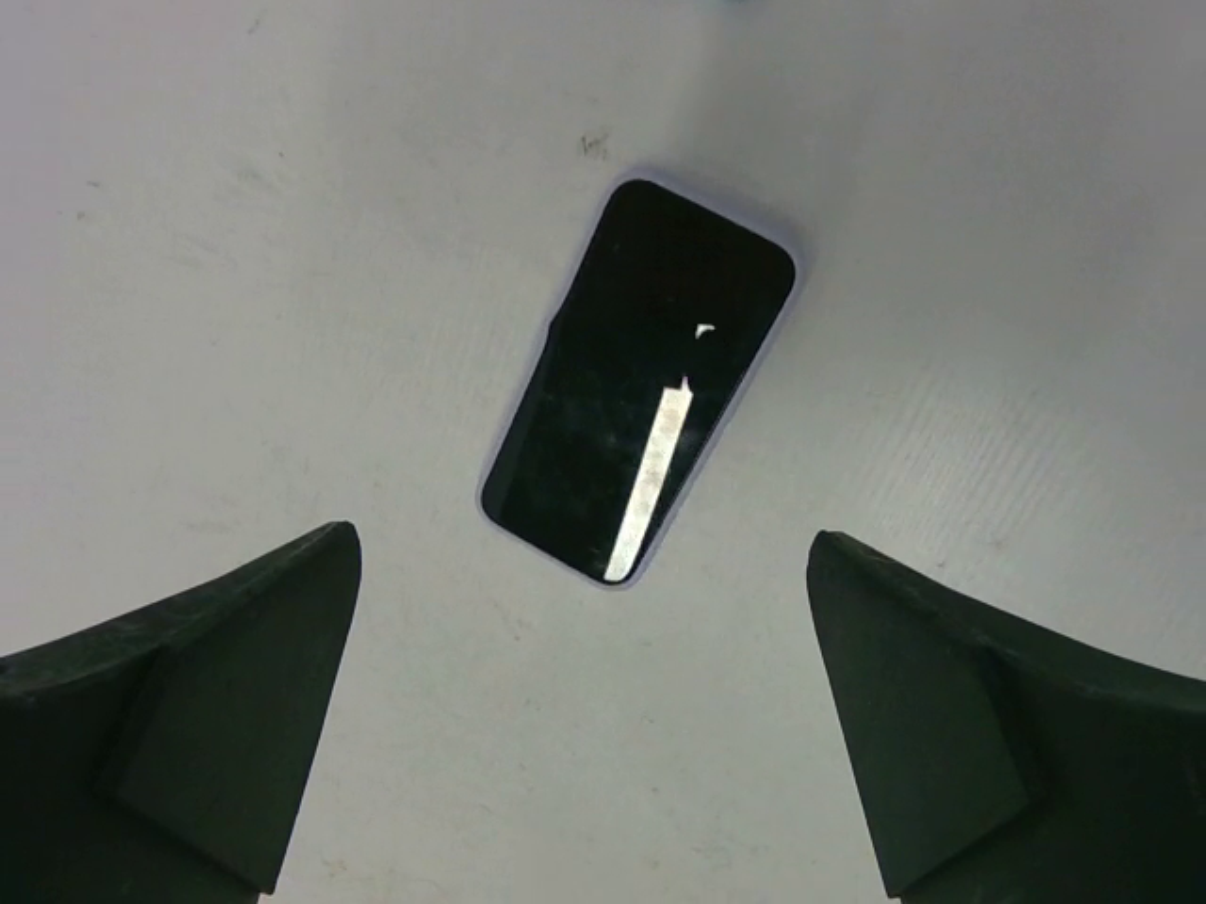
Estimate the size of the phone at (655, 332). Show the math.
True span ≈ 14.7 cm
Opposite edges: (546, 552), (715, 214)
Span in pixels = √((715 − 546)² + (552 − 214)²) = 378 px
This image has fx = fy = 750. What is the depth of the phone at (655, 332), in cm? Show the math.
Distance from the camera = focal length × true span ÷ span in pixels = 750 × 14.7 ÷ 378 = 29.2 cm
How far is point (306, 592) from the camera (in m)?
0.121
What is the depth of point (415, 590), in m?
0.334
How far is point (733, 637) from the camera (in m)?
0.302
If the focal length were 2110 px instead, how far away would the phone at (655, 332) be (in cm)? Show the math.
Distance from the camera = focal length × true span ÷ span in pixels = 2110 × 14.7 ÷ 378 = 82.1 cm
